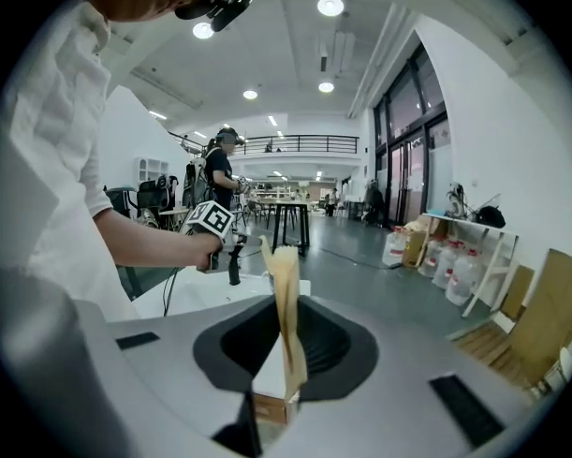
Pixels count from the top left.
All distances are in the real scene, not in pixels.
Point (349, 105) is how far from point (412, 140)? 4.00 m
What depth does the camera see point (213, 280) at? 0.56 m
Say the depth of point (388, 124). 3.16 m
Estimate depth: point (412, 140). 2.31 m
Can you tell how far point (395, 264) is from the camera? 1.51 m
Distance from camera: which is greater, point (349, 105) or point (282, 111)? Point (282, 111)
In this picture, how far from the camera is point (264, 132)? 6.93 m
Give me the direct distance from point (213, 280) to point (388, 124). 5.62 m
